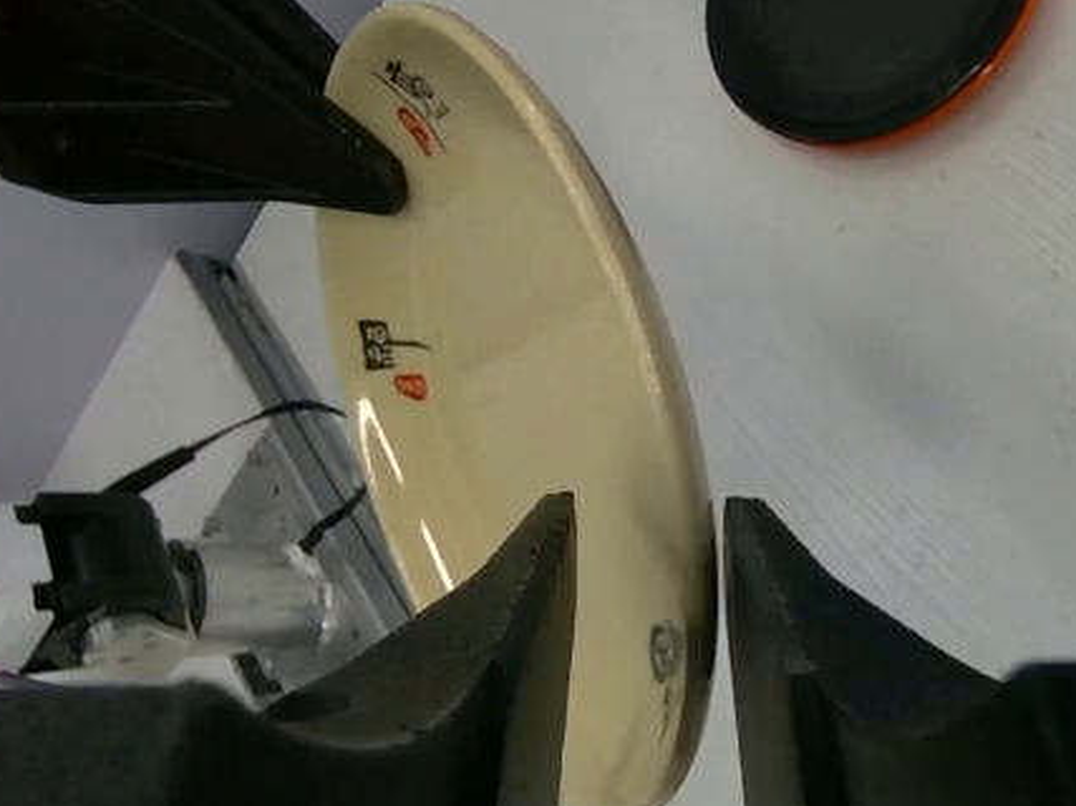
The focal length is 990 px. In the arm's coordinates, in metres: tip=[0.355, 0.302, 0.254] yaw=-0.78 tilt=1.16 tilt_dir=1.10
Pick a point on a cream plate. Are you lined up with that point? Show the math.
Cream plate: pixel (510, 371)
Spot straight below the gripper: (1066, 554)
Gap right in the image ≈ -0.057 m
Gap up in the image ≈ 0.035 m
Image right, in the arm's axes = (cos(yaw), sin(yaw)) = (cos(-0.78), sin(-0.78)) = (0.711, -0.703)
Image up, in the arm's axes = (-sin(yaw), cos(yaw)) = (0.703, 0.711)
Move = gap right · image right + gap up · image up = -0.057 · (0.711, -0.703) + 0.035 · (0.703, 0.711) = (-0.016, 0.065) m
Target = tip + move = (0.355, 0.302) + (-0.016, 0.065) = (0.339, 0.367) m
Distance to move = √((-0.016)² + 0.065²) = 0.067 m
Lined up (within 0.02 m)? 0.067 ≥ 0.02, so no
